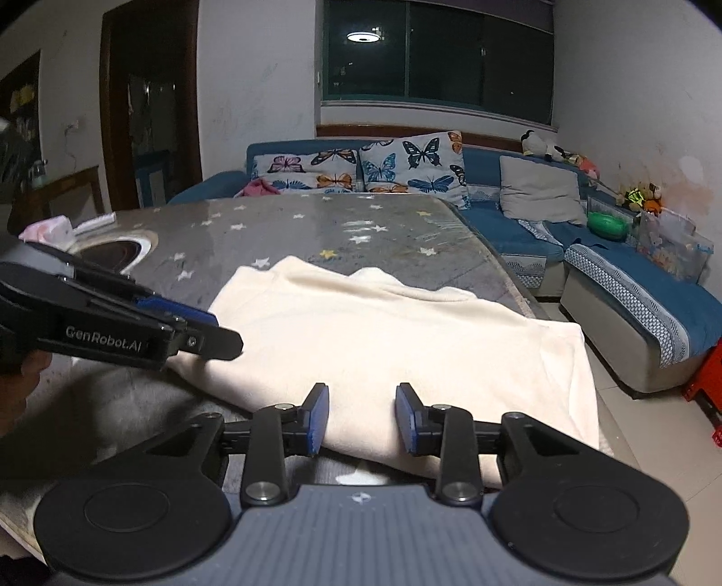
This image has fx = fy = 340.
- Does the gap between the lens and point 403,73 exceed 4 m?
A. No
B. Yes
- A
